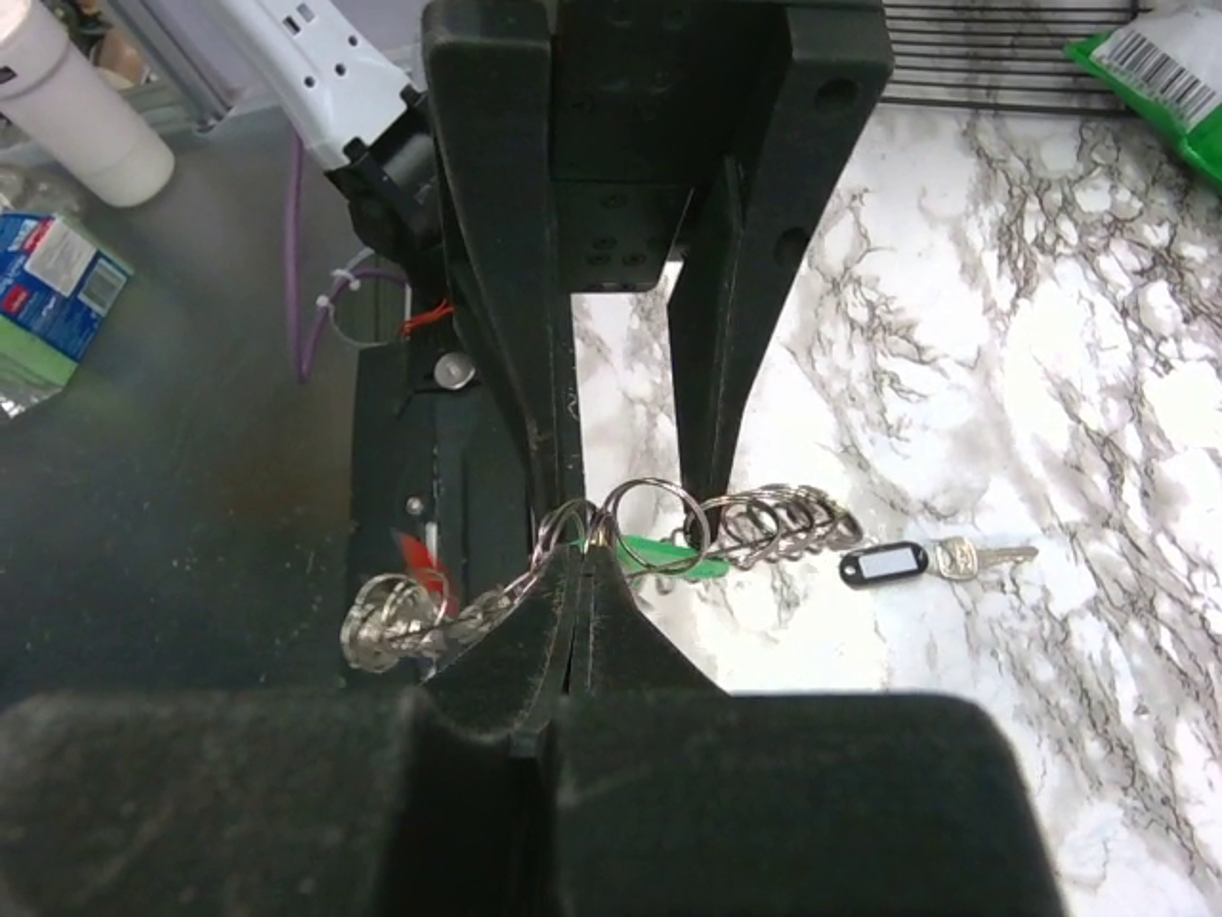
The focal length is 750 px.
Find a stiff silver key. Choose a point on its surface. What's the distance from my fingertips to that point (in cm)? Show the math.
Where the fingertips would meet: pixel (585, 561), depth ≈ 14.9 cm
Stiff silver key: pixel (961, 562), depth ≈ 41.5 cm
Forward = object depth - fingertip depth = 41.5 - 14.9 = 26.6 cm
Right of the fingertips ≈ 19.8 cm
Down from the fingertips ≈ 3.6 cm
Total distance = sqrt(forward^2 + right^2 + down^2) = sqrt(26.6^2 + 19.8^2 + 3.6^2) = 33.4 cm
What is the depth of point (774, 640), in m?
0.42
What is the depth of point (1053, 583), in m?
0.40
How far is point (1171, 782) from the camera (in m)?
0.36
